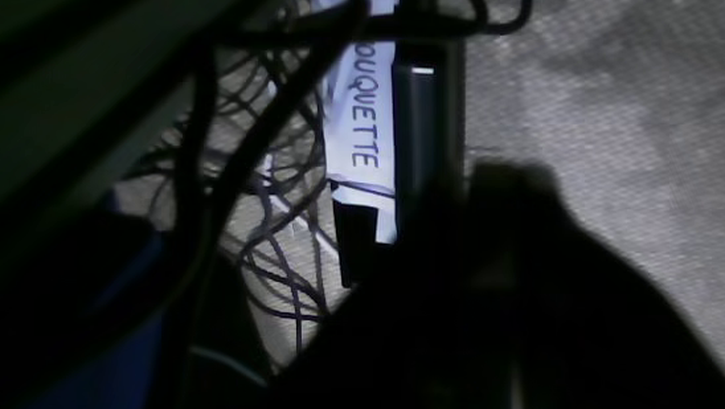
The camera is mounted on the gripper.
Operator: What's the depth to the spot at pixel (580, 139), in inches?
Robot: 16.6
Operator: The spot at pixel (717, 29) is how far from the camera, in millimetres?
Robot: 373
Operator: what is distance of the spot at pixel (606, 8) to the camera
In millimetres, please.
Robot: 384
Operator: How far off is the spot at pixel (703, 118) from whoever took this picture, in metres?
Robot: 0.399
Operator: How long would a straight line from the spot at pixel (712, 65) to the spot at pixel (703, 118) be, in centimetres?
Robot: 3.2
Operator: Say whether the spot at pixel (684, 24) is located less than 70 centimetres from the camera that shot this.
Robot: yes
